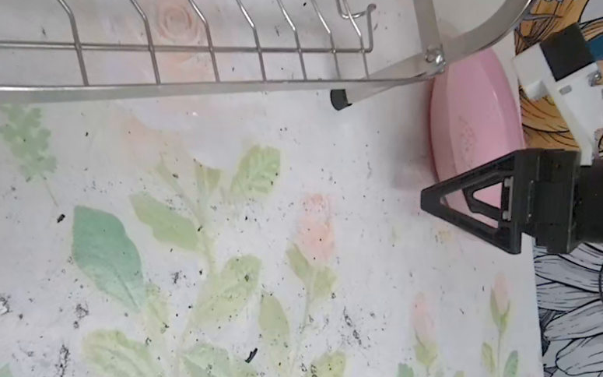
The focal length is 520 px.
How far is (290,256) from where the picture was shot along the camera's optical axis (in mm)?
338

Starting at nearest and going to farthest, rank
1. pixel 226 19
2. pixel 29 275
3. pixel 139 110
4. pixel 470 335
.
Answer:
1. pixel 29 275
2. pixel 139 110
3. pixel 226 19
4. pixel 470 335

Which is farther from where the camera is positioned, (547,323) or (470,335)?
(547,323)

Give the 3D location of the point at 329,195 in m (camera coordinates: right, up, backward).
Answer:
(0.017, -0.007, -0.382)

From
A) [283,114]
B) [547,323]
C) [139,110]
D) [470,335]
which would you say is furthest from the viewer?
[547,323]

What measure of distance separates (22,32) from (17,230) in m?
0.081

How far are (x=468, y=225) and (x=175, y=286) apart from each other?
22.9 centimetres

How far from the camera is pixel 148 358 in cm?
24.4

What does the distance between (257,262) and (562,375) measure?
0.613m

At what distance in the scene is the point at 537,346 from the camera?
675 mm

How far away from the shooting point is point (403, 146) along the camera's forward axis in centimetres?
47.7

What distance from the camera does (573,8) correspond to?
2.616ft

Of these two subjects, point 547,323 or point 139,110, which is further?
point 547,323

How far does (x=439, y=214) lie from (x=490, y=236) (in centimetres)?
4.1

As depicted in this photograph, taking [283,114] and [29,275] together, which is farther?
[283,114]

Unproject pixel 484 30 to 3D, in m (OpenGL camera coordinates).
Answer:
(0.104, 0.084, -0.332)

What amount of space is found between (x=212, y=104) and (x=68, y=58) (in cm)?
8.8

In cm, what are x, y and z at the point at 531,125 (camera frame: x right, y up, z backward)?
(32.2, 7.9, -80.8)

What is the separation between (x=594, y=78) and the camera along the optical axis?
39.7cm

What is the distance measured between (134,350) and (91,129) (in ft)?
0.327

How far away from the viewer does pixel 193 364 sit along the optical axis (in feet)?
0.868

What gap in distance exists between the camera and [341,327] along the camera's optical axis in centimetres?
36.9

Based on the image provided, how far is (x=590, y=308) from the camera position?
29.07 inches
